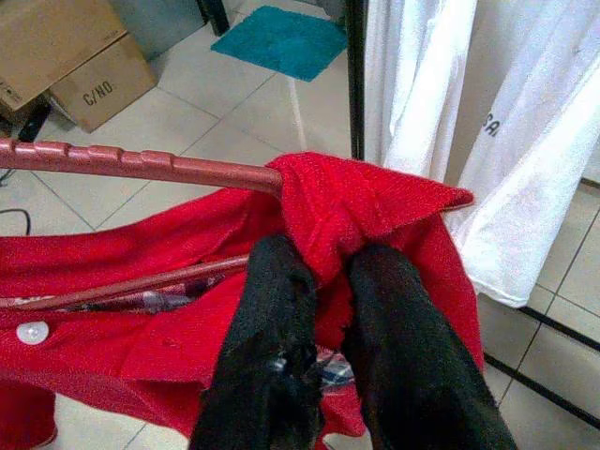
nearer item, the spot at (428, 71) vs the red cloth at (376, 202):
The red cloth at (376, 202)
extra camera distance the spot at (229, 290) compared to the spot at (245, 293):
8.0 centimetres
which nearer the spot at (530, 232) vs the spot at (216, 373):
The spot at (216, 373)
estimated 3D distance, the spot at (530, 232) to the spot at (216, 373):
32.6 centimetres
